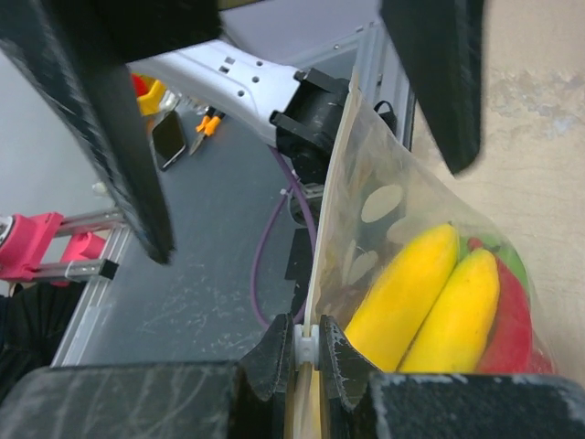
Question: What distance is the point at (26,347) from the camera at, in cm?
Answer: 90.7 centimeters

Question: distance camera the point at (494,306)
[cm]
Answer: 20.5 centimeters

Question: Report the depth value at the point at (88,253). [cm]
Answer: 78.3 centimeters

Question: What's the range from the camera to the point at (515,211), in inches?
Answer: 13.8 inches

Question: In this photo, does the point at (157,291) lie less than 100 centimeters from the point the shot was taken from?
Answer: yes

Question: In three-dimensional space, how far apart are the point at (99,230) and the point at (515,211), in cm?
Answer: 74.7 centimeters

